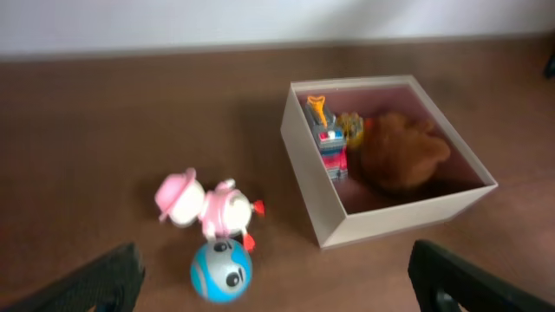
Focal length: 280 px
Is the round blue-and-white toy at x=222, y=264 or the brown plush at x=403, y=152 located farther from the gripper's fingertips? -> The brown plush
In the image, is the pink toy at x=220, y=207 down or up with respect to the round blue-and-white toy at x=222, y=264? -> Up
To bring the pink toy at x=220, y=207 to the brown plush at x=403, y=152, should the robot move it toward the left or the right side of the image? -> Right
